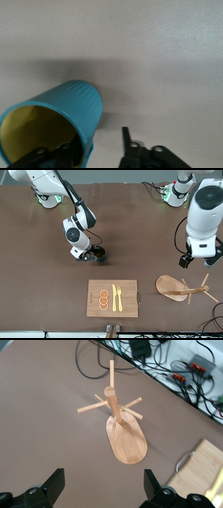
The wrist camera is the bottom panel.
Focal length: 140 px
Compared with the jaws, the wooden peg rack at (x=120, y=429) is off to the right.
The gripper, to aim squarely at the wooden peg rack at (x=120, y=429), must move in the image up.
